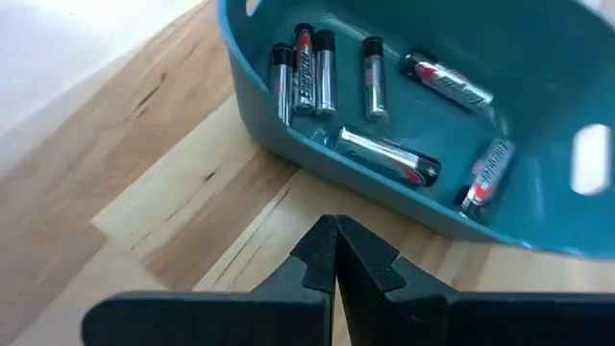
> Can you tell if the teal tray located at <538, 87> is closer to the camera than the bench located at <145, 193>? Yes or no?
no
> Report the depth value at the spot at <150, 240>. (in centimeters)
11.7
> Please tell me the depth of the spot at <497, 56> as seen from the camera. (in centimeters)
15.4
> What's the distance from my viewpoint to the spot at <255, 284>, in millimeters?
123
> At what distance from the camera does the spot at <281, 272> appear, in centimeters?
6.5
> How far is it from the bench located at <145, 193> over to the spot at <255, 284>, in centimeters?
5.6
